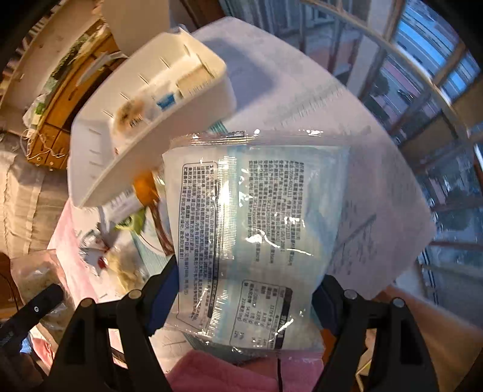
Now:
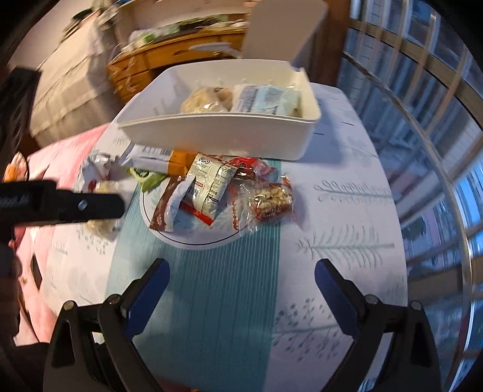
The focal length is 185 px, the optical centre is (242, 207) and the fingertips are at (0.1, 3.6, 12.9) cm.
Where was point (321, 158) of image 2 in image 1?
[254, 93]
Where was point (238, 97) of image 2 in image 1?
[152, 97]
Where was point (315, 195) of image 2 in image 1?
[270, 129]
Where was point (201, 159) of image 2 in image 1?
[158, 175]
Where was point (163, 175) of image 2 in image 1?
[141, 209]
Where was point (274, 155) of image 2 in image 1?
[212, 121]
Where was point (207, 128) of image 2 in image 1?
[146, 147]
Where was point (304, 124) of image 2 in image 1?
[218, 83]
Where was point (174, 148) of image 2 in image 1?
[132, 182]
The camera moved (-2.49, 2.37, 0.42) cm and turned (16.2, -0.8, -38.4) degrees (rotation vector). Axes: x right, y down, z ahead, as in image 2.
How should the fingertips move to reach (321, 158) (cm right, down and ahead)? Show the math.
Match in image 1: (254, 93)
Lens distortion: too large to triangulate
Estimated depth ≈ 27.5 cm
Right of the camera ≈ 13.0 cm
Down from the camera ≈ -7.9 cm
From the fingertips = (right, down, depth) - fingertips = (13.0, -7.9, 27.5) - (0.1, 3.6, 12.9) = (12.9, -11.5, 14.6) cm
Would closing now pinch that exact spot? no
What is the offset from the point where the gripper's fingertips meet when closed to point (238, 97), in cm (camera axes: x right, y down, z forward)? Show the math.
Match in image 1: (152, 97)
Lens distortion: too large to triangulate
Estimated depth ≈ 27.6 cm
Right of the camera ≈ -0.6 cm
Down from the camera ≈ -18.7 cm
From the fingertips = (right, down, depth) - fingertips = (-0.6, -18.7, 27.6) - (0.1, 3.6, 12.9) = (-0.7, -22.3, 14.7) cm
Would closing now pinch that exact spot? no
